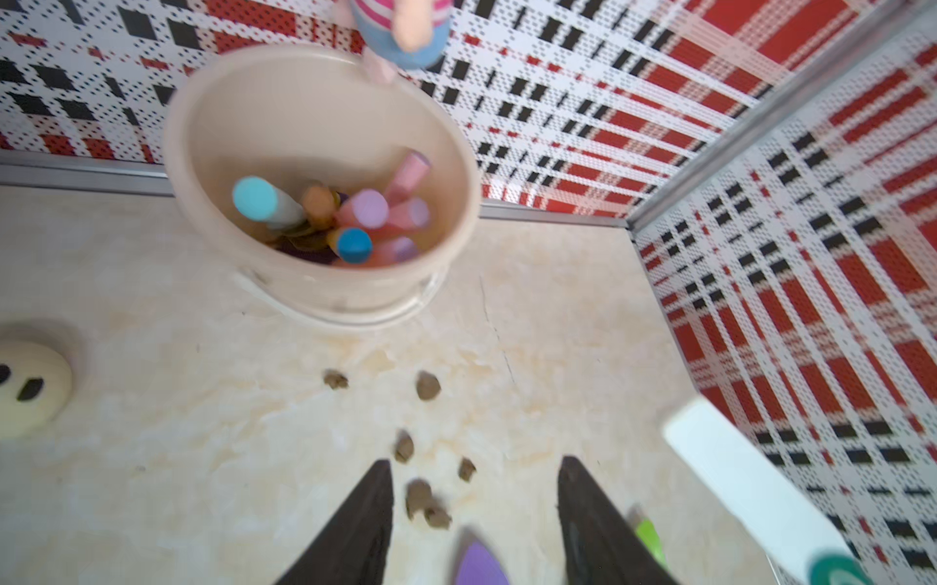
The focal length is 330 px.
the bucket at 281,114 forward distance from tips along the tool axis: 0.255 meters
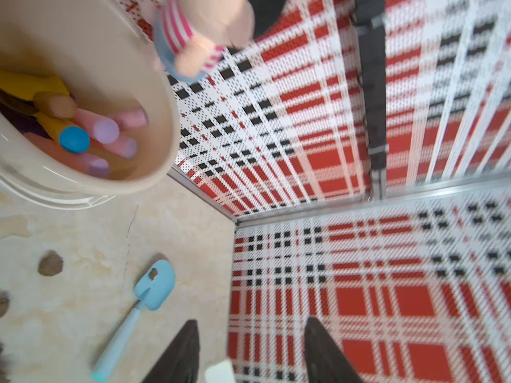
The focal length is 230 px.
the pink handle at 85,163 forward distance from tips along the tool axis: 0.154 meters
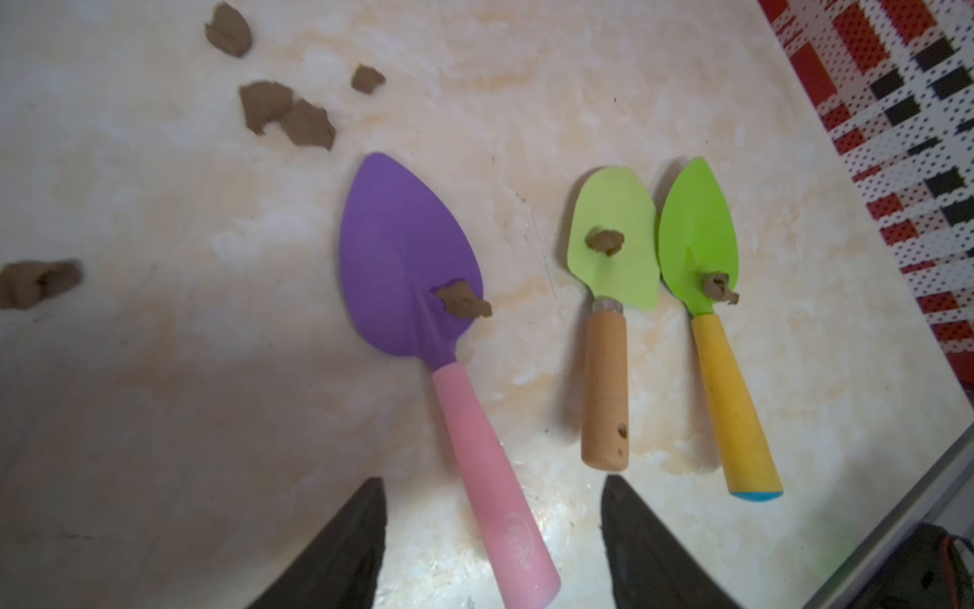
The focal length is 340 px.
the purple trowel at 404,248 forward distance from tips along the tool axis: 0.118 meters
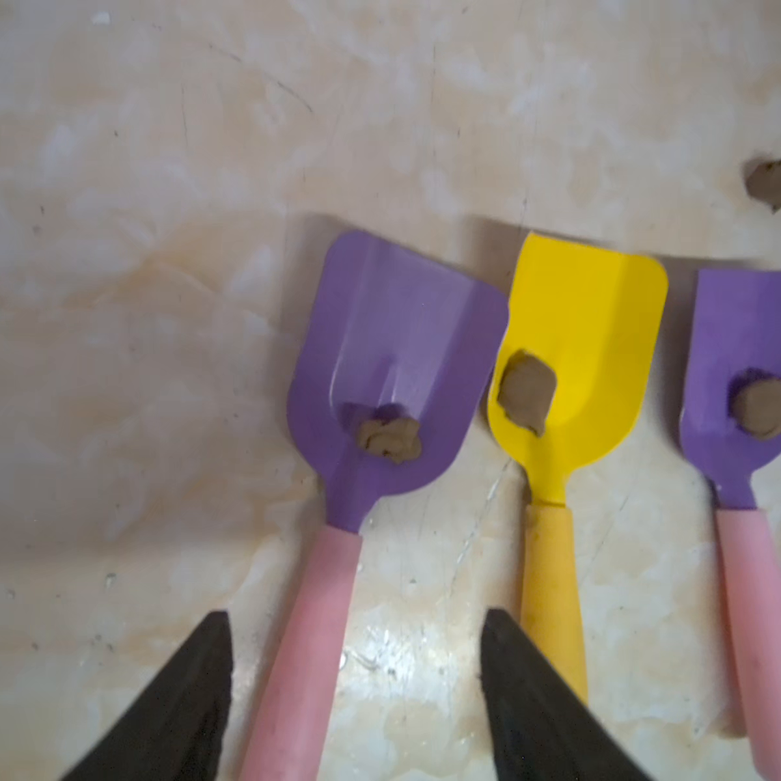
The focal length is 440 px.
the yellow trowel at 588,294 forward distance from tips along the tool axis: 0.120 meters
